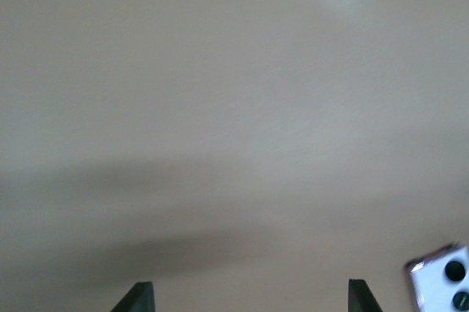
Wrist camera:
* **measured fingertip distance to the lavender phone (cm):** 32.6
